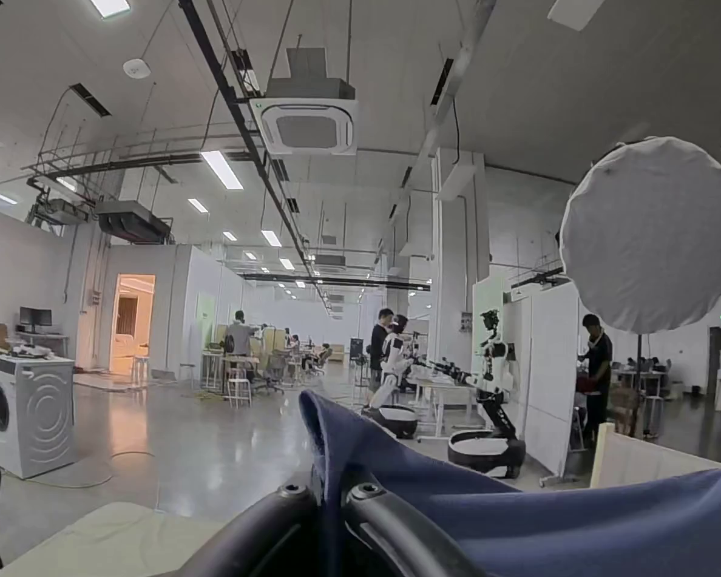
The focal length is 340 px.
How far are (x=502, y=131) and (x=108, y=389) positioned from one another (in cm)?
845.9

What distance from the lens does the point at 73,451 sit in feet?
6.041

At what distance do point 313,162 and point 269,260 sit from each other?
2609mm

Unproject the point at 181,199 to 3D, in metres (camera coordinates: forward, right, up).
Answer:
(7.524, -4.312, 2.258)

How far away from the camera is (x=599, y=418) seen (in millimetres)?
3319

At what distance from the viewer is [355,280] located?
7.919 metres

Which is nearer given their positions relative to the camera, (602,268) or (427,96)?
(602,268)

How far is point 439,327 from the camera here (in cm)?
607.6

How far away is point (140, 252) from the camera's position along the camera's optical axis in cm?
670.5

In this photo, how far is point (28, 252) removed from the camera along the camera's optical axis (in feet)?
15.728

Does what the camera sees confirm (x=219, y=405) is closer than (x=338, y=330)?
Yes

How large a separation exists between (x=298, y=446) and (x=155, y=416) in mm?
2068

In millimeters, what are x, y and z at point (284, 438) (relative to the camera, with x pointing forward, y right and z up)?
(3789, -886, -1786)

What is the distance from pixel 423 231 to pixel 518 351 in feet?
15.059

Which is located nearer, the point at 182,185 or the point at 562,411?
the point at 562,411

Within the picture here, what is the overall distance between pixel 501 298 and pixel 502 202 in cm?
409.4

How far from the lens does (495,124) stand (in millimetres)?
5658

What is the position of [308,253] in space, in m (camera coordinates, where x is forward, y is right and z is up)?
(8.470, -1.289, 0.881)

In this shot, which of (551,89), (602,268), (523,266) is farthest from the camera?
(523,266)

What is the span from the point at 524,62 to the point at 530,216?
13.041ft

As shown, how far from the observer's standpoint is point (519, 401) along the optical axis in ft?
11.900

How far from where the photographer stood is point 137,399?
452.4cm

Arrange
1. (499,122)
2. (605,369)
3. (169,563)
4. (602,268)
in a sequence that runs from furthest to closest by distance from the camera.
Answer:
(499,122) → (605,369) → (602,268) → (169,563)
